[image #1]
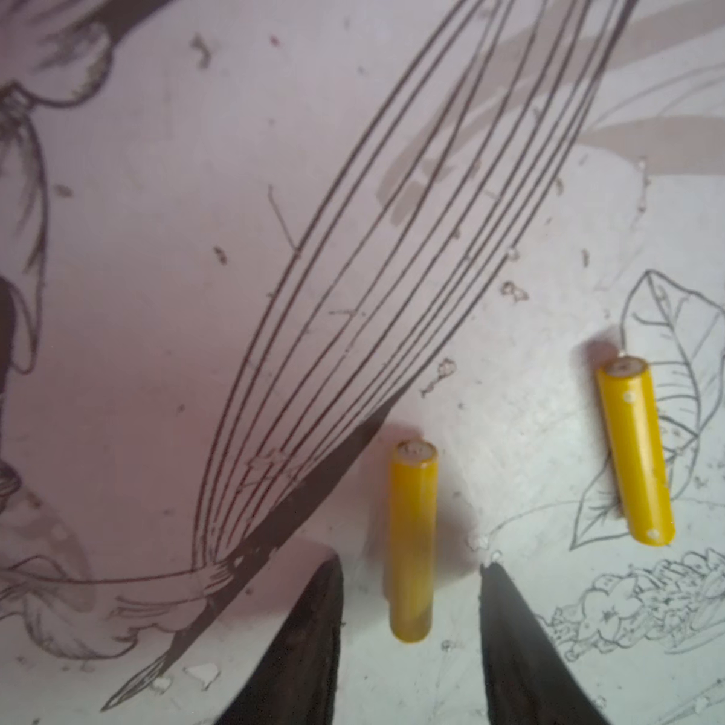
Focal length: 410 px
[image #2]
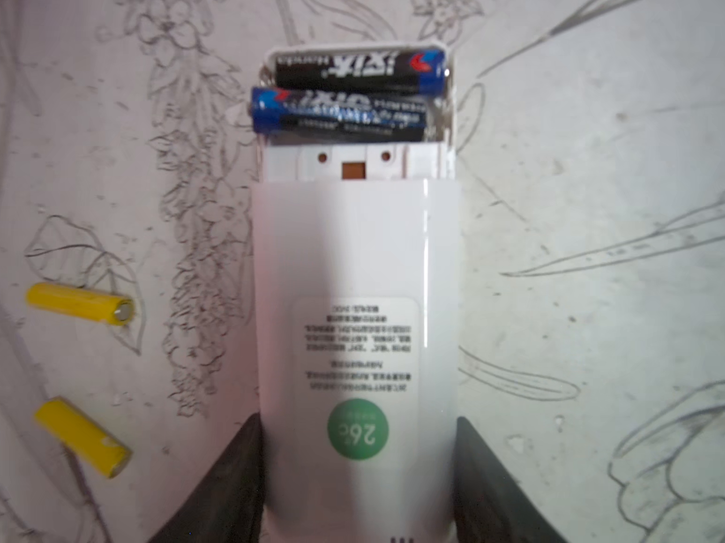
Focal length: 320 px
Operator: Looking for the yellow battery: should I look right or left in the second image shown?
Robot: left
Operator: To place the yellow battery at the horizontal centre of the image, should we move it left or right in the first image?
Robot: left
